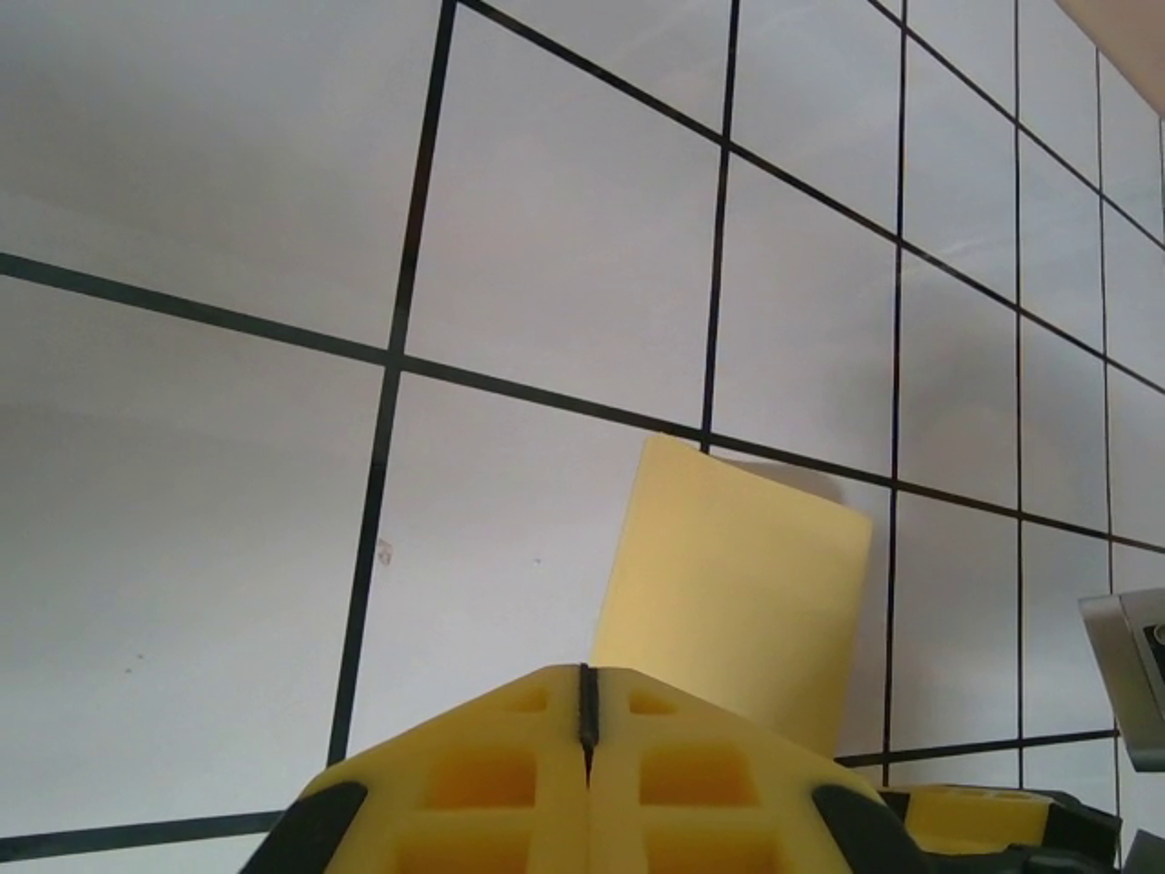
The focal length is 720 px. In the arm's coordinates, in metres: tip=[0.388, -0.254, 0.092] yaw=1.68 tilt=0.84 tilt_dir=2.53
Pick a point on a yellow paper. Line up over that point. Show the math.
Yellow paper: pixel (734, 590)
Spot straight below the gripper: (370, 635)
Error right in the image ≈ 0.113 m
Error up in the image ≈ 0.005 m
Image right, in the arm's axes = (cos(yaw), sin(yaw)) = (cos(1.68), sin(1.68)) = (-0.109, 0.994)
Image up, in the arm's axes = (-sin(yaw), cos(yaw)) = (-0.994, -0.109)
Move = error right · image right + error up · image up = 0.113 · (-0.109, 0.994) + 0.005 · (-0.994, -0.109) = (-0.017, 0.112) m
Target = tip + move = (0.388, -0.254) + (-0.017, 0.112) = (0.371, -0.142) m
Distance to move = √((-0.017)² + 0.112²) = 0.113 m
Lined up before moving (within 0.02 m)? 0.113 ≥ 0.02, so no
